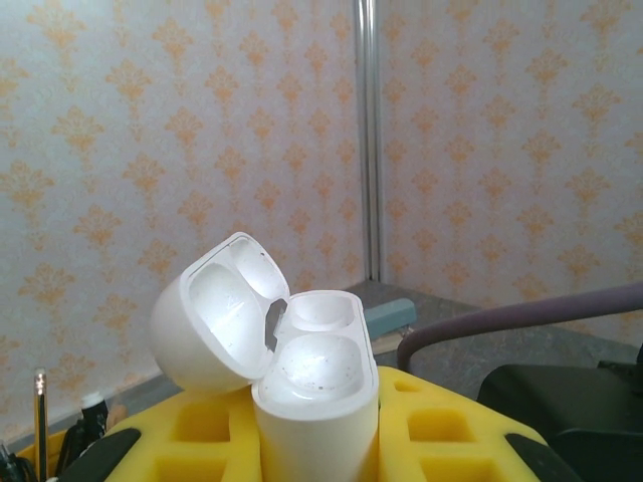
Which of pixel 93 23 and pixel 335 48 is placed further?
pixel 335 48

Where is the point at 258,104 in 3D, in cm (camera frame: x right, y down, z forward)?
(-10.0, -23.6, 67.8)

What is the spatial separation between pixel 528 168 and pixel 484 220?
0.121m

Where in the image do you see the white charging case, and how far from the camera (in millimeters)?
(318,378), 69 millimeters

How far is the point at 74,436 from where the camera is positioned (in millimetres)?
282

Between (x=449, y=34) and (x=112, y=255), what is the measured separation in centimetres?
67.7

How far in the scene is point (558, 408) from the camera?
0.117m

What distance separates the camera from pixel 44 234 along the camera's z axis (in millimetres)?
482

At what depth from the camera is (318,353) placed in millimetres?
74

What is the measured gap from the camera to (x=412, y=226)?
857mm

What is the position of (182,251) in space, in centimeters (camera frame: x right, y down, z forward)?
(-20.8, 1.5, 61.2)

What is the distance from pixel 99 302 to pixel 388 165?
0.614m

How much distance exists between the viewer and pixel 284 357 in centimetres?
7.2

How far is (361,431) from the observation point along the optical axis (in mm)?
61

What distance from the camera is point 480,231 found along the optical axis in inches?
29.61

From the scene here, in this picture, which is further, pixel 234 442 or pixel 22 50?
pixel 22 50

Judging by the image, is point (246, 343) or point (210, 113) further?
point (210, 113)

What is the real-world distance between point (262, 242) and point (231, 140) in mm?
188
